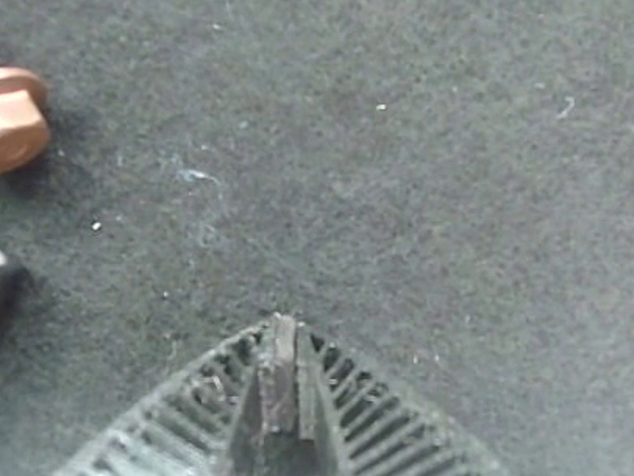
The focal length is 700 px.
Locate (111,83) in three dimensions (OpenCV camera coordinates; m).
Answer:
(-0.036, -0.027, 0.125)

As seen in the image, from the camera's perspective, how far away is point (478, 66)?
0.384 feet

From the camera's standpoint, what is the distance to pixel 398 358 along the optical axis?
4.71 inches

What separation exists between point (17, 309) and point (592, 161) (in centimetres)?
10.3

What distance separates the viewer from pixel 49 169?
127 mm

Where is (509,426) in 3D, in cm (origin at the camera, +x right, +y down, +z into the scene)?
(3.2, 3.2, 11.7)

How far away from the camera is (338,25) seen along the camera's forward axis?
12.0 centimetres

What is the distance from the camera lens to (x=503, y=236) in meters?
0.117

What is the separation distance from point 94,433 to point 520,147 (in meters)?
0.091

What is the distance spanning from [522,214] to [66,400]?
87 millimetres

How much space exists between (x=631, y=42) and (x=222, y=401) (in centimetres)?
9.0

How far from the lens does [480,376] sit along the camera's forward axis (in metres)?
0.118

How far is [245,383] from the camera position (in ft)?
0.399

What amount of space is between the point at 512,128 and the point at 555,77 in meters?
0.011

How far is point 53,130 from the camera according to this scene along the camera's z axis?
126mm

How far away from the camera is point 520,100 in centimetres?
11.6

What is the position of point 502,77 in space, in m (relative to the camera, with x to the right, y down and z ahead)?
(0.031, -0.027, 0.117)

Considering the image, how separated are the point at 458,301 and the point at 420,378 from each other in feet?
0.048
